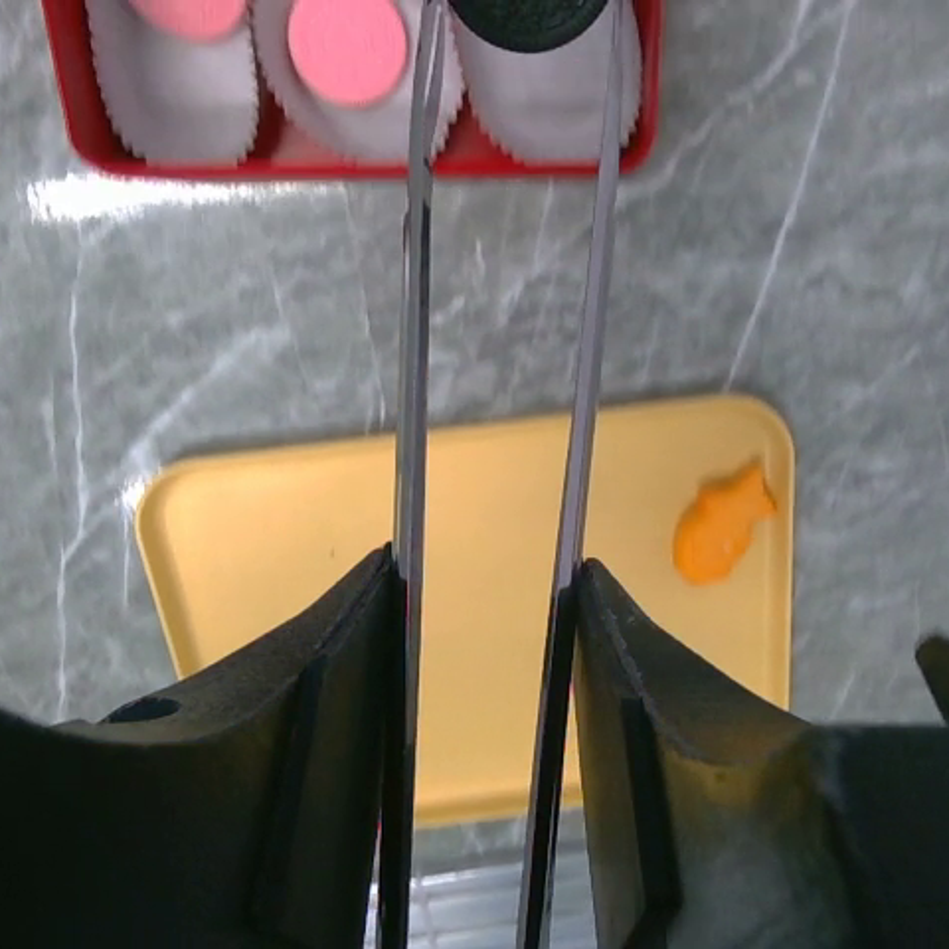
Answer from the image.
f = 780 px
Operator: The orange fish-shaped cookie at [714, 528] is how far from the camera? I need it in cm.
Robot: Estimated at 36.7 centimeters.
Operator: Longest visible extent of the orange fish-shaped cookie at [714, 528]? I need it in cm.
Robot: Somewhere around 6.3 centimeters.
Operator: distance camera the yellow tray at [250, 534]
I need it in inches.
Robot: About 14.4 inches.
